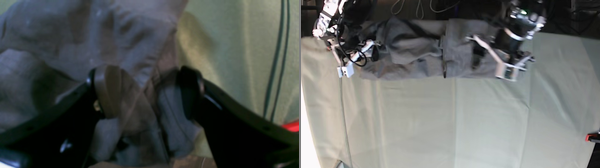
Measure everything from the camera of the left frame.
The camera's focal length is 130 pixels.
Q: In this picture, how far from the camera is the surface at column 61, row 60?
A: ~10.3 centimeters
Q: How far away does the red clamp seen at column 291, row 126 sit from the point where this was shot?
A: ~11.0 centimeters
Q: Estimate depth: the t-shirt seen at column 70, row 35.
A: ~9.6 centimeters
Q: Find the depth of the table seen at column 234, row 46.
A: ~11.0 centimeters
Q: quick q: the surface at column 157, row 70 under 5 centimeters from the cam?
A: no
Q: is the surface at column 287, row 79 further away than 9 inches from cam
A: no
